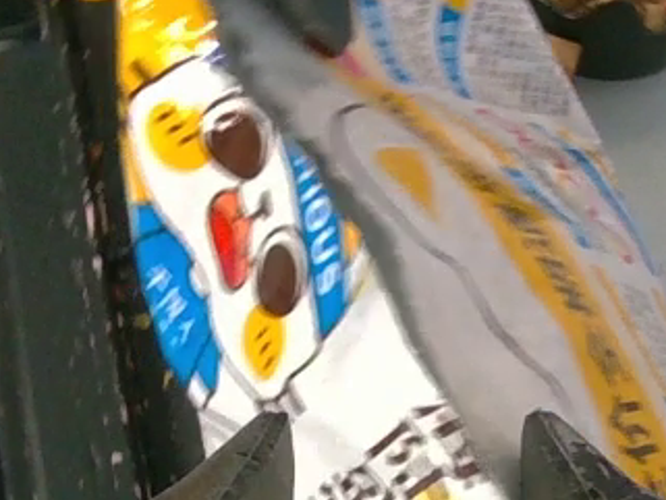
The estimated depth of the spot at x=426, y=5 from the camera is 27.8 cm.
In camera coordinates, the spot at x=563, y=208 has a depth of 24.4 cm.
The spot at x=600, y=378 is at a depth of 19.7 cm.
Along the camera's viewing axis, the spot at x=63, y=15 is 50.2 cm out.
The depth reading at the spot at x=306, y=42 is 21.8 cm.
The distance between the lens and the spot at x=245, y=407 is 27.0 cm.
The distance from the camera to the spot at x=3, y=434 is 41.1 cm.
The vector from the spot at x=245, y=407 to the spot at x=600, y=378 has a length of 11.5 cm.
